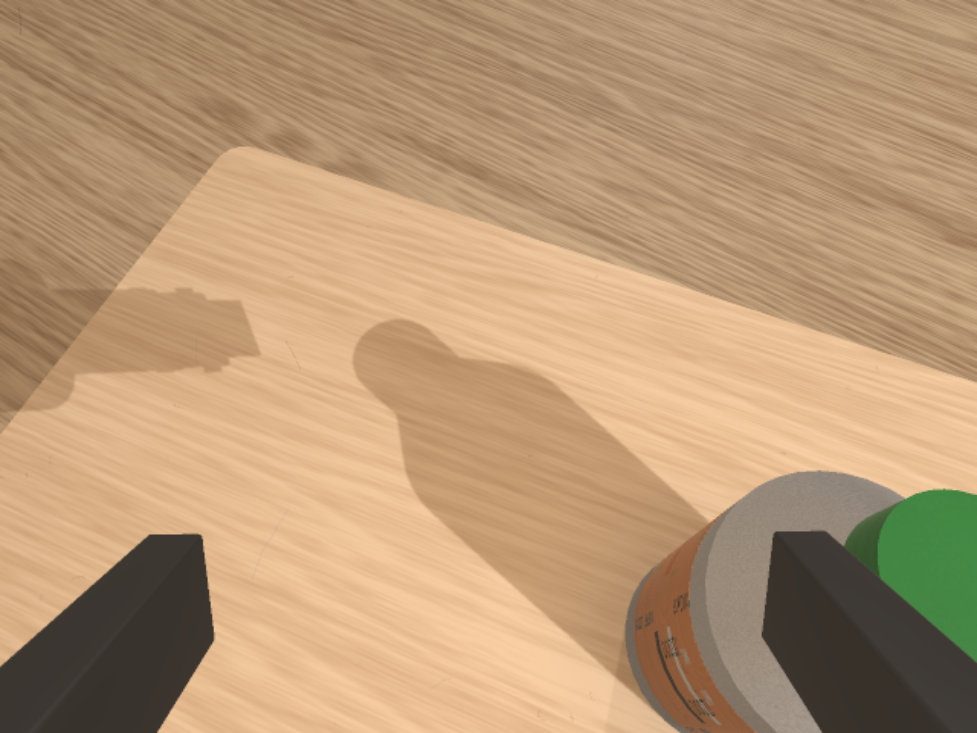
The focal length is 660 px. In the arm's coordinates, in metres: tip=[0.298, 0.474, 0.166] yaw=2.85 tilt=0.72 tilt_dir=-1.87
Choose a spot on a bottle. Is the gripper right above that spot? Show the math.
Bottle: at (724, 584)
Spot straight below the gripper: (484, 655)
Error right in the image ≈ 0.051 m
Error up in the image ≈ 0.008 m
Image right, in the arm's axes = (cos(yaw), sin(yaw)) = (cos(2.85), sin(2.85)) = (-0.958, 0.287)
Image up, in the arm's axes = (-sin(yaw), cos(yaw)) = (-0.287, -0.958)
Move = error right · image right + error up · image up = 0.051 · (-0.958, 0.287) + 0.008 · (-0.287, -0.958) = (-0.051, 0.007) m
Target = tip + move = (0.298, 0.474) + (-0.051, 0.007) = (0.247, 0.481) m
Distance to move = √((-0.051)² + 0.007²) = 0.051 m
Lined up (within 0.02 m)? 0.051 ≥ 0.02, so no
